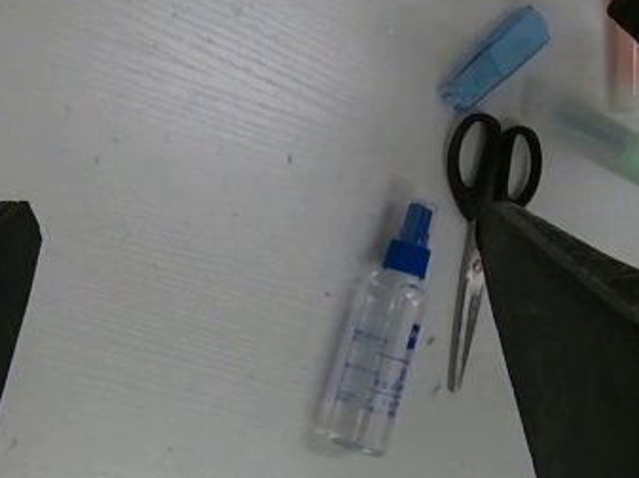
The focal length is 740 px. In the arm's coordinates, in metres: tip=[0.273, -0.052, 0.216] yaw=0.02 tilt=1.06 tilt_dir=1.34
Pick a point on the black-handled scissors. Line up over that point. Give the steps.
Black-handled scissors: pixel (490, 186)
Where the gripper would land: (87, 220)
Offset right in the image ~ 0.225 m
Offset up in the image ~ 0.018 m
Image right, in the arm's axes = (cos(yaw), sin(yaw)) = (cos(0.02), sin(0.02)) = (1.000, 0.020)
Image up, in the arm's axes = (-sin(yaw), cos(yaw)) = (-0.020, 1.000)
Move = offset right * image right + offset up * image up = 0.225 * (1.000, 0.020) + 0.018 * (-0.020, 1.000) = (0.225, 0.022) m
New position = tip + move = (0.273, -0.052) + (0.225, 0.022) = (0.498, -0.030) m
Length of the move = sqrt(0.225**2 + 0.022**2) = 0.226 m
Lined up before the move (within 0.02 m)? 0.226 >= 0.02, so no
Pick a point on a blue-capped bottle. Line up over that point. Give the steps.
Blue-capped bottle: pixel (370, 367)
Where the gripper would land: (87, 220)
Offset right in the image ~ 0.137 m
Offset up in the image ~ -0.073 m
Image right, in the arm's axes = (cos(yaw), sin(yaw)) = (cos(0.02), sin(0.02)) = (1.000, 0.020)
Image up, in the arm's axes = (-sin(yaw), cos(yaw)) = (-0.020, 1.000)
Move = offset right * image right + offset up * image up = 0.137 * (1.000, 0.020) + (-0.073) * (-0.020, 1.000) = (0.138, -0.070) m
New position = tip + move = (0.273, -0.052) + (0.138, -0.070) = (0.411, -0.122) m
Length of the move = sqrt(0.138**2 + (-0.070)**2) = 0.155 m
Lined up before the move (within 0.02 m)? 0.155 >= 0.02, so no
